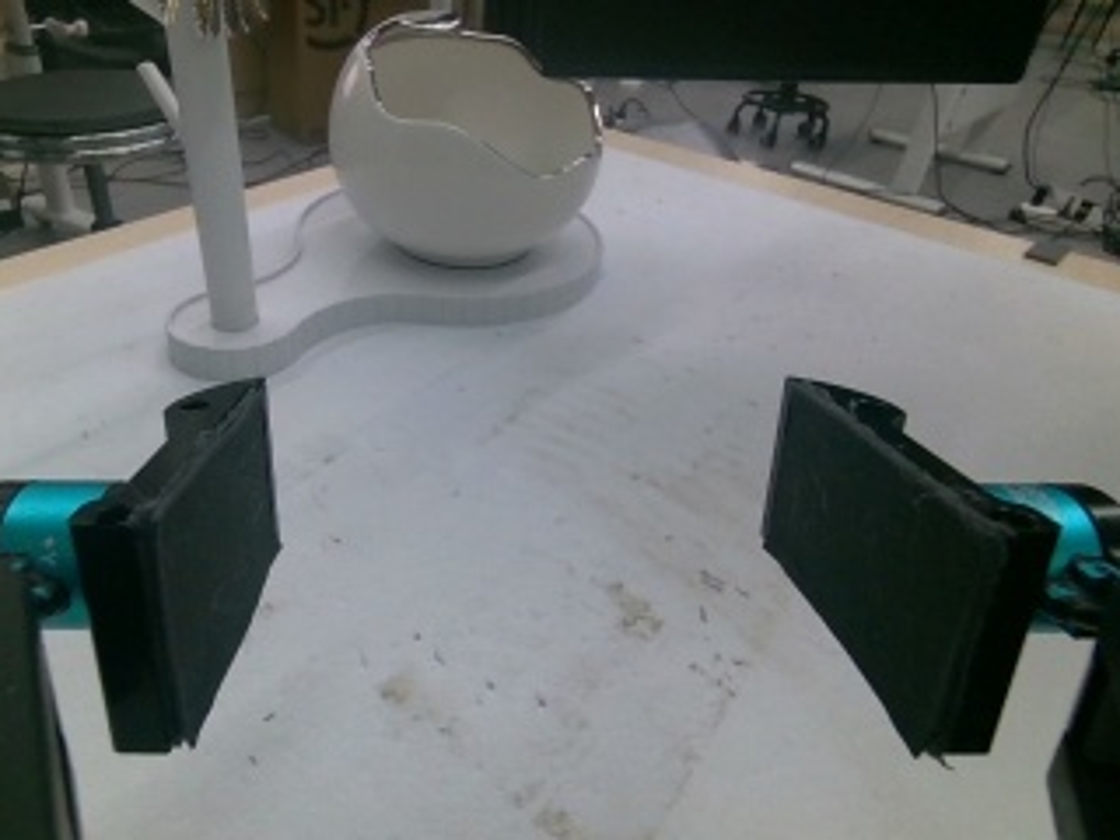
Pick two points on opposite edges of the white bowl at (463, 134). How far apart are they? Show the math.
Real size ~ 12.5 cm
Edge pixels: (334, 105), (590, 190)
Size in pixels = sqrt((590 - 334)**2 + (190 - 105)**2) = 270 px
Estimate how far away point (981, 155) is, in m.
2.716
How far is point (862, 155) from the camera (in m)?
2.762
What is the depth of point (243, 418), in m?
0.098
